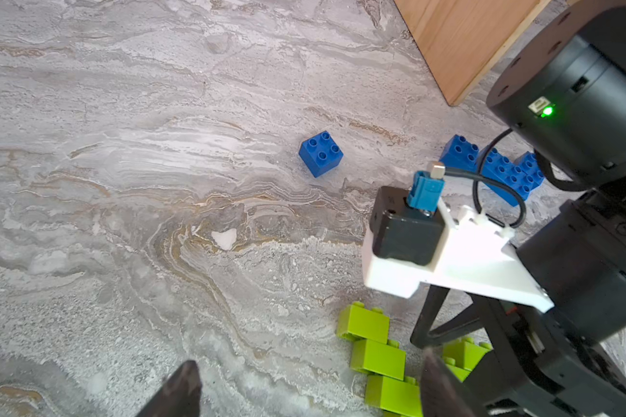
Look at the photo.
> Along the image's horizontal axis, which side of the jaws does the green lego located at <362, 323> fall on?
(A) right (B) left
A
> Looking from the green lego located at <362, 323> in the image, is the small blue brick located at <320, 153> up or down?
(A) down (B) up
B
> Would you say the gripper sits to the left of the small green brick located at <375, 357>?
(A) No (B) Yes
B
> Direction in the image for moving the small blue brick located at <320, 153> to the small green brick located at <375, 357>? Pick up or down.
(A) down (B) up
A
